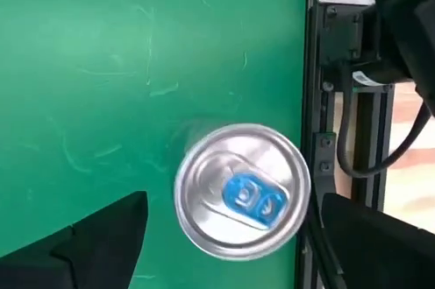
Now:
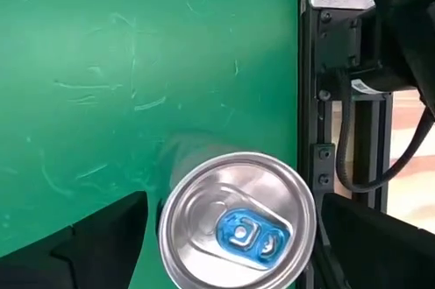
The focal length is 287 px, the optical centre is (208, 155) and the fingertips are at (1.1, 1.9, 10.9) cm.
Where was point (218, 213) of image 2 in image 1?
[225, 178]
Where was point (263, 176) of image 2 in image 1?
[264, 147]
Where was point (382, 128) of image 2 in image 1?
[383, 119]
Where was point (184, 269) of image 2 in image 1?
[196, 226]
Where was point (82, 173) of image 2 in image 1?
[100, 153]
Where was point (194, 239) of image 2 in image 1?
[204, 199]
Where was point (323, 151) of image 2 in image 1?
[324, 140]
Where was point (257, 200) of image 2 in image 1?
[259, 168]
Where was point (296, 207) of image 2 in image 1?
[293, 176]
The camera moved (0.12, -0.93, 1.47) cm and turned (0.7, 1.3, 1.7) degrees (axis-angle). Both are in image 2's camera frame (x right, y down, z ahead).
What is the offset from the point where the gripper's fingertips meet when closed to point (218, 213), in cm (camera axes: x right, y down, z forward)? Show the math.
Match in image 1: (225, 178)
Lens distortion: small
With the camera's turn undone = (225, 178) rotated by (-0.7, -1.3, -1.7) degrees = (219, 181)
Disparity in y = 181 − 213 = -32 px
Pixels from centre = 181 − 155 = 26 px
Depth = (focal length × move down − pixels from centre × move ahead) / disparity = (287 × (-0.93) − 26 × 1.47) / (-32) = (-266.91 − 38.22) / (-32) = -305.13 / (-32) = 9.5 cm
Right of the camera = (x − centre x) × depth / focal length = (218 − 208) × 9.5 / 287 = 0.3 cm
Down from the camera = (y − centre y) × depth / focal length = (213 − 155) × 9.5 / 287 = 1.9 cm
Offset = (right, down, depth) − fingertips = (0.3, 1.9, 9.5) − (1.1, 1.9, 10.9) = (-0.8, 0.0, -1.4) cm
Between the fingers? yes
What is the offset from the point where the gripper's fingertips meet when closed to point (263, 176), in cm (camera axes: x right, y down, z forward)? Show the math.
Match in image 1: (264, 147)
Lens distortion: small
With the camera's turn undone = (264, 147) rotated by (-0.7, -1.3, -1.7) degrees = (257, 149)
Disparity in y = 149 − 176 = -27 px
Pixels from centre = 149 − 155 = -6 px
Depth = (focal length × move down − pixels from centre × move ahead) / disparity = (287 × (-0.93) − (-6) × 1.47) / (-27) = (-266.91 − (-8.82)) / (-27) = -258.09 / (-27) = 9.6 cm
Right of the camera = (x − centre x) × depth / focal length = (263 − 208) × 9.6 / 287 = 1.8 cm
Down from the camera = (y − centre y) × depth / focal length = (176 − 155) × 9.6 / 287 = 0.7 cm
Offset = (right, down, depth) − fingertips = (1.8, 0.7, 9.6) − (1.1, 1.9, 10.9) = (0.7, -1.2, -1.3) cm
Between the fingers? maybe
